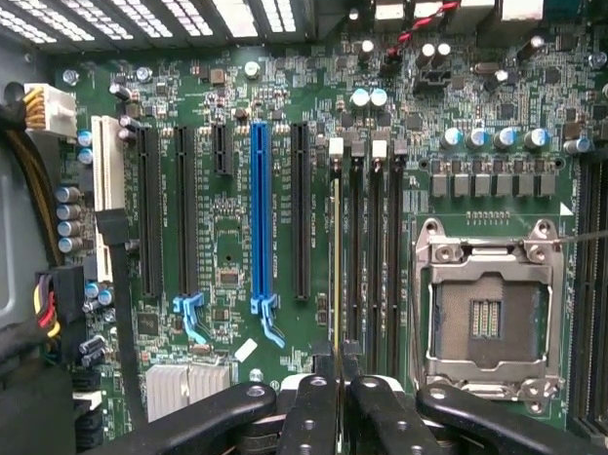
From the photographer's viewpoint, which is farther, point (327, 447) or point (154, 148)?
point (154, 148)

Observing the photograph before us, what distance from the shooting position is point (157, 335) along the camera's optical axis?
0.702ft

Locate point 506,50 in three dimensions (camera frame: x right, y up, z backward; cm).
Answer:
(10.1, 8.8, -19.1)

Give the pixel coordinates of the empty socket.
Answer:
[489,315]

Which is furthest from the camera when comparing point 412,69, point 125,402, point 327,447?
point 125,402

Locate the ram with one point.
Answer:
(335, 266)

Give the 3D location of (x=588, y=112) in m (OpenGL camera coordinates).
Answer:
(0.141, 0.057, -0.189)

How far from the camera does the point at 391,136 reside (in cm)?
19.7

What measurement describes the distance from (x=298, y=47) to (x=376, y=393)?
0.17 meters

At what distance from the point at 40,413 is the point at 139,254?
86 mm

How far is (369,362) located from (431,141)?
119 millimetres

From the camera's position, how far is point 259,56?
0.20 meters

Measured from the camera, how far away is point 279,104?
201mm

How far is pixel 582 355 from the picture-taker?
194mm

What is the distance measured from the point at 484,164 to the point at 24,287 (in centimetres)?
24.6

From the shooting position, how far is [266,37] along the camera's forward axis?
0.19 m

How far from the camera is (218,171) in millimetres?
195

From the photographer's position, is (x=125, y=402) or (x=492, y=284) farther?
(x=125, y=402)

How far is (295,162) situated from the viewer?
0.20 meters
